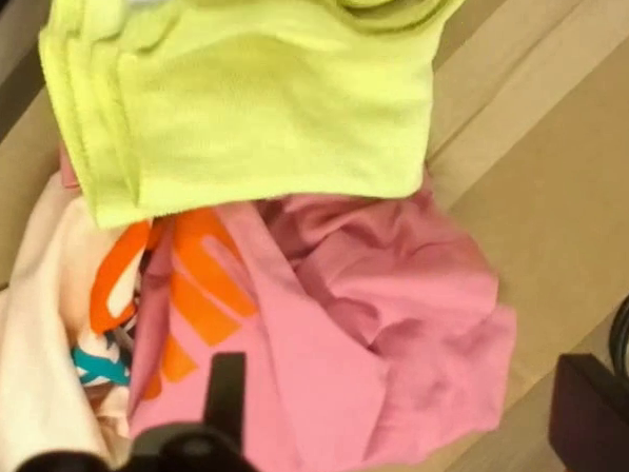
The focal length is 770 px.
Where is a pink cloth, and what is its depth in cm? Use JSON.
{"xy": [331, 284], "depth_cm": 35.6}
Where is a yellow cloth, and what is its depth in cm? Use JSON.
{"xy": [238, 71], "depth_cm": 27.8}
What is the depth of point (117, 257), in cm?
34.0
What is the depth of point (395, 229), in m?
0.39
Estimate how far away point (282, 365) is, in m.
0.35
